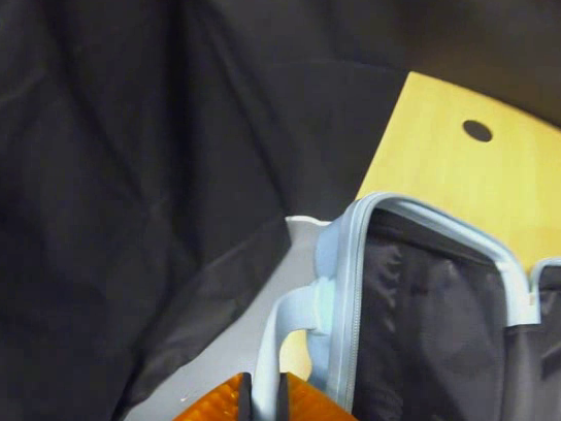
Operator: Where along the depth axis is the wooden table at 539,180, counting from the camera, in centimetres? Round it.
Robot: 42cm
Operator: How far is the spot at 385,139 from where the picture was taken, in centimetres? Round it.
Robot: 48cm
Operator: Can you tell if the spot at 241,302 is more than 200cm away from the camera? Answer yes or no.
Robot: no
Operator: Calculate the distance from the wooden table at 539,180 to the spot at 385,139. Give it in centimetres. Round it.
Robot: 28cm
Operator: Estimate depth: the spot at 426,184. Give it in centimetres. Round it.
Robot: 43cm
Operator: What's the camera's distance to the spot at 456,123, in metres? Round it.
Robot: 0.50m
